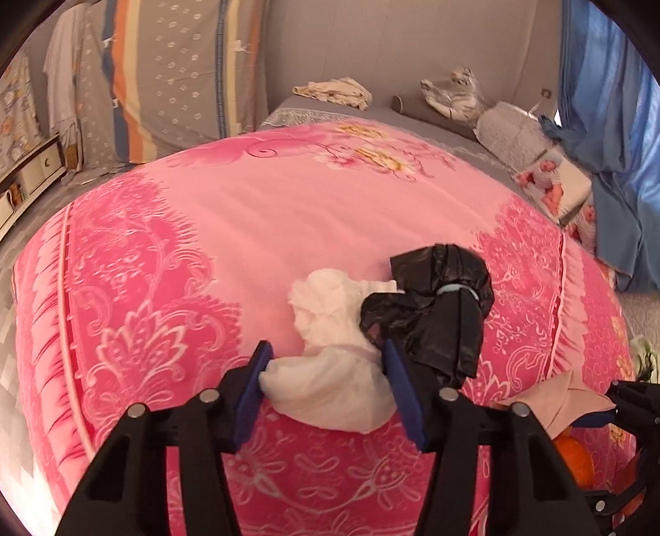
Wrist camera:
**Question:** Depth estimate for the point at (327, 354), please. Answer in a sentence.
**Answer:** I'd say 0.101m.

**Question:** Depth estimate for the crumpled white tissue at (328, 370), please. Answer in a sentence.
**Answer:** I'd say 0.096m.

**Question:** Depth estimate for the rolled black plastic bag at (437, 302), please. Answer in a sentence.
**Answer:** I'd say 0.124m.

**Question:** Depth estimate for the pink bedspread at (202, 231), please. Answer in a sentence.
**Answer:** I'd say 0.188m.

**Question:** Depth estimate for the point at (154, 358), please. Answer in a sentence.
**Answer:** I'd say 0.110m.

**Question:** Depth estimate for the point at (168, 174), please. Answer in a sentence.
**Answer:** I'd say 0.252m.

